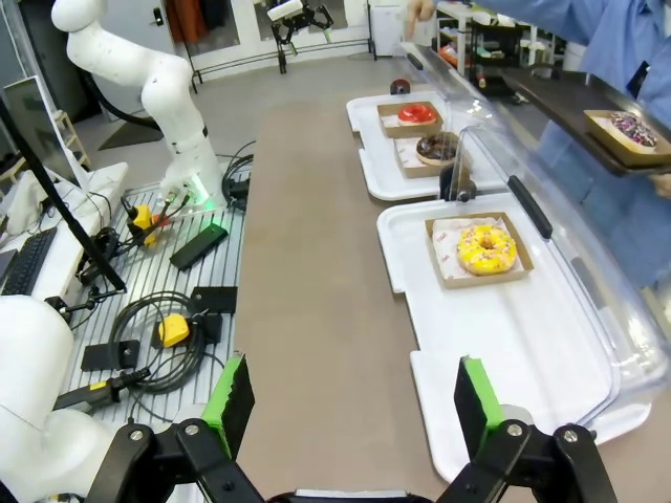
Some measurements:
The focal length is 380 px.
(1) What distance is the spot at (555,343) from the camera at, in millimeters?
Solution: 450 millimetres
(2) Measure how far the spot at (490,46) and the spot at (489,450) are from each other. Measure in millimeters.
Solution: 3468 millimetres
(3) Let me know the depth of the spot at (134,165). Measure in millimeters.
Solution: 2894 millimetres
